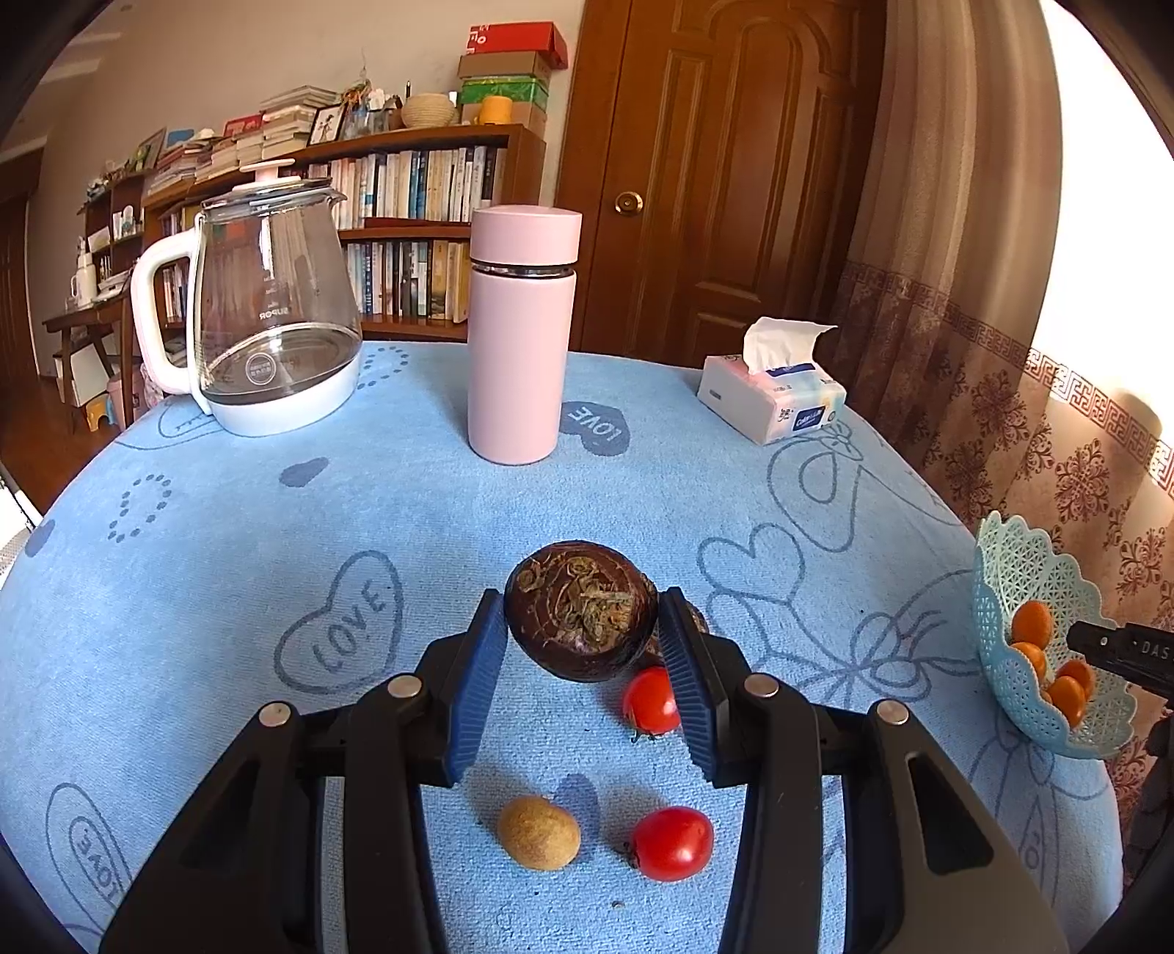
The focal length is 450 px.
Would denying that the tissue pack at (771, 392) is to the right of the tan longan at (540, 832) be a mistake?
Yes.
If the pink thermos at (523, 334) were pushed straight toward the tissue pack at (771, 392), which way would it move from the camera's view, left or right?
Right.
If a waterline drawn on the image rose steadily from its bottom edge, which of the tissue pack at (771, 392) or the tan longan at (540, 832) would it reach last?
The tissue pack.
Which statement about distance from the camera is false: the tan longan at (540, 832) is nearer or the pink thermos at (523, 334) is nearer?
The pink thermos is nearer.
